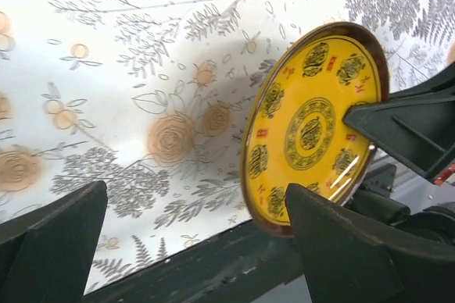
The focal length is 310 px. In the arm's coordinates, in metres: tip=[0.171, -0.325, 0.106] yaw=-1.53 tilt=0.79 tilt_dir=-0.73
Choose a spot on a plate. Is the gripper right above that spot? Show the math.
Plate: pixel (297, 140)
Spot straight below the gripper: (127, 145)
Offset right in the image ≈ 0.102 m
Offset up in the image ≈ 0.003 m
Image right, in the arm's axes = (cos(yaw), sin(yaw)) = (cos(-1.53), sin(-1.53)) = (0.041, -0.999)
Image up, in the arm's axes = (-sin(yaw), cos(yaw)) = (0.999, 0.041)
Move = offset right × image right + offset up × image up = 0.102 × (0.041, -0.999) + 0.003 × (0.999, 0.041) = (0.007, -0.102) m
New position = tip + move = (0.171, -0.325) + (0.007, -0.102) = (0.178, -0.427) m
Length of the move = √(0.007² + (-0.102)²) = 0.102 m
Lined up (within 0.02 m)? 0.102 ≥ 0.02, so no
